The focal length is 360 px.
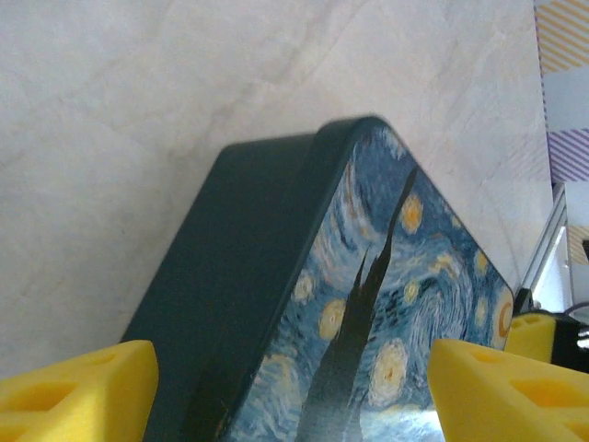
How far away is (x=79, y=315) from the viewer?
0.414ft

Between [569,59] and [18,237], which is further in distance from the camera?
[569,59]

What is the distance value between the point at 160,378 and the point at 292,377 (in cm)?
4.1

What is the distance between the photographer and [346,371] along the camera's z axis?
0.352 ft

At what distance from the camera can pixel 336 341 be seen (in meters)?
0.103

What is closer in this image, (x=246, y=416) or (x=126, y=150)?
(x=246, y=416)

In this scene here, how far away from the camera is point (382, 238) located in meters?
0.113

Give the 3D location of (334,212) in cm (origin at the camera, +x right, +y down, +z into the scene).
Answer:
(1.2, -0.3, 9.7)

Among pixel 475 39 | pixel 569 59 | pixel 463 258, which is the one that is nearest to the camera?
pixel 463 258

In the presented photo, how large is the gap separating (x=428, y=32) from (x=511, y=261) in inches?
11.74

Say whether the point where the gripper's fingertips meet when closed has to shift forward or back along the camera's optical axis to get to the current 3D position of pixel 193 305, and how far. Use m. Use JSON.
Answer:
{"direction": "forward", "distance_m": 0.020}

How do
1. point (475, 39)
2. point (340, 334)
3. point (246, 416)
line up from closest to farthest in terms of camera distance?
point (246, 416)
point (340, 334)
point (475, 39)

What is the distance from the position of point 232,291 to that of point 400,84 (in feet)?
0.666

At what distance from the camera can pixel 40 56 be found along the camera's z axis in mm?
113

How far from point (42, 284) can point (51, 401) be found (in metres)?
0.062

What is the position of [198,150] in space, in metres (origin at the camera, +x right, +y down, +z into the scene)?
(-0.038, -0.030, 0.151)

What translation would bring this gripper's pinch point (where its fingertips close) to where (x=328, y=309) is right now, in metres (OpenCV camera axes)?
(0.010, -0.011, 0.006)

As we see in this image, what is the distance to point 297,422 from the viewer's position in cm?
9.5

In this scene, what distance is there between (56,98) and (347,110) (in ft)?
0.481

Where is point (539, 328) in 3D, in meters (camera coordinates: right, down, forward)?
(0.174, 0.074, 0.249)

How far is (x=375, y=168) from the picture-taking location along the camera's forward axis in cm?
10.7

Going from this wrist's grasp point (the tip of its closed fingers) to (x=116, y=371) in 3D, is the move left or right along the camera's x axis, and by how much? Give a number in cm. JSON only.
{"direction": "left", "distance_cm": 3.6}

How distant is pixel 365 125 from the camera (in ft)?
0.338

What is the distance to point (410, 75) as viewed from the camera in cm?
25.2

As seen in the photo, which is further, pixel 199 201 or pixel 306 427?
pixel 199 201

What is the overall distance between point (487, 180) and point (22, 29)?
0.373m

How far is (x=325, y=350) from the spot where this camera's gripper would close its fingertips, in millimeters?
12
